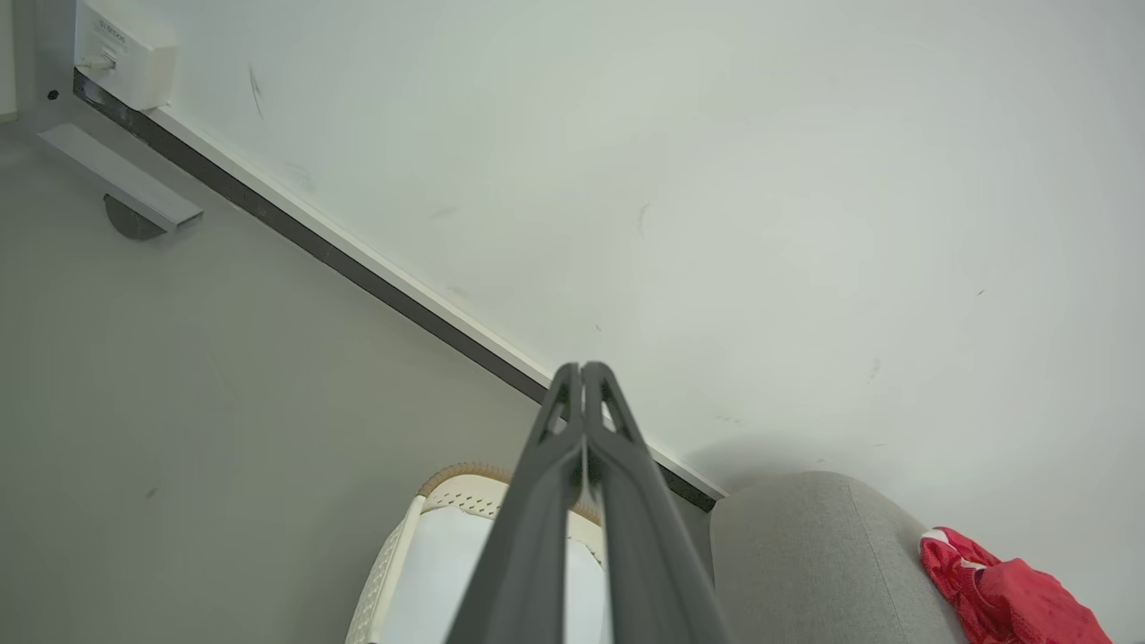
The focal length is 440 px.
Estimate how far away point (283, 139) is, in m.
0.571
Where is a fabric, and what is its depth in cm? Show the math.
Pixel: (820, 578)
Opposite edges: (713, 558), (917, 558)
Size in pixels = 917 - 713 = 204 px
True size: about 26.4 cm
Depth = focal length * true size / size in pixels = 440 * 26.4 / 204 = 56.9 cm
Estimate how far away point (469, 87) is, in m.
0.506
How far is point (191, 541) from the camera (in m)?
0.390
